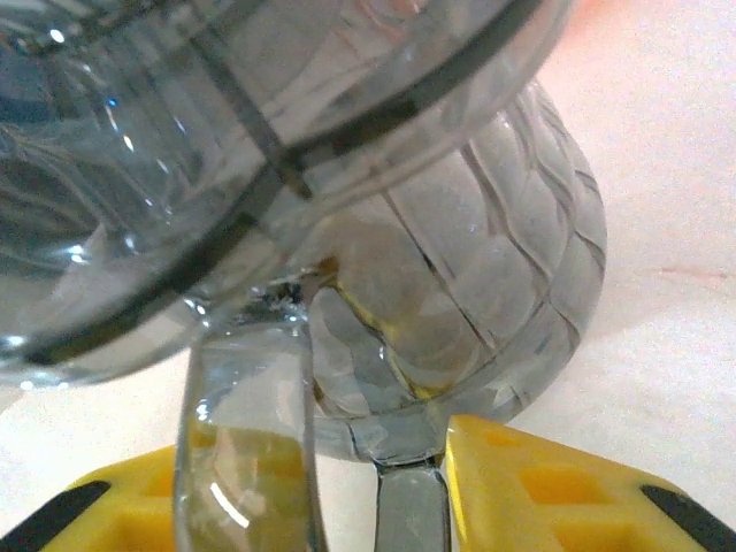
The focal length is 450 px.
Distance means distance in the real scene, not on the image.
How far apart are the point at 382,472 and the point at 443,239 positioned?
56 mm

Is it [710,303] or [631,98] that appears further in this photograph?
[631,98]

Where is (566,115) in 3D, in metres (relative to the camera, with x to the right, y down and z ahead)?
(0.062, -0.049, 0.138)

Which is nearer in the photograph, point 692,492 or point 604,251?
point 692,492

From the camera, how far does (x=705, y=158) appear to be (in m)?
0.119

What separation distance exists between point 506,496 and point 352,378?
0.113ft

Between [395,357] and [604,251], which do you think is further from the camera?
[604,251]

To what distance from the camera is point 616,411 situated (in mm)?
105

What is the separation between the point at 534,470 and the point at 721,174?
0.099m

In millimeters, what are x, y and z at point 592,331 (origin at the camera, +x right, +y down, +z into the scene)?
(57, 14, 113)

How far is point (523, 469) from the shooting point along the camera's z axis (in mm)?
69

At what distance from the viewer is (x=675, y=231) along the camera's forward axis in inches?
4.52

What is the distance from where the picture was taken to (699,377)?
4.00 inches

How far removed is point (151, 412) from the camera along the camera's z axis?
0.149 meters

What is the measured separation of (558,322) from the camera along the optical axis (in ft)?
0.348

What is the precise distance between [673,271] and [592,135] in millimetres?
47

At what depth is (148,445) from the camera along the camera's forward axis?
144 mm
